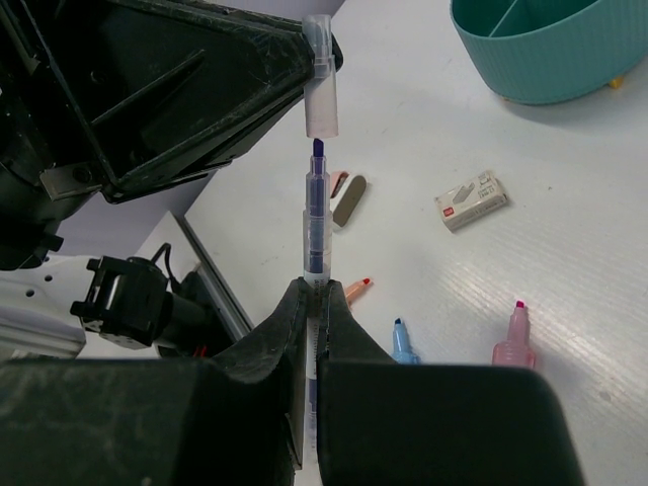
- sensor-to-spot at (338,191) distance: 44 cm
- viewer distance to the spot at (274,200): 54 cm
- closer to camera (the spot at (218,142) vs the spot at (595,32)): the spot at (218,142)
- further back: the spot at (383,330) or the spot at (311,468): the spot at (383,330)
- depth at the spot at (338,357): 8 cm
- the spot at (383,330) ↔ the spot at (274,200) distance: 26 cm
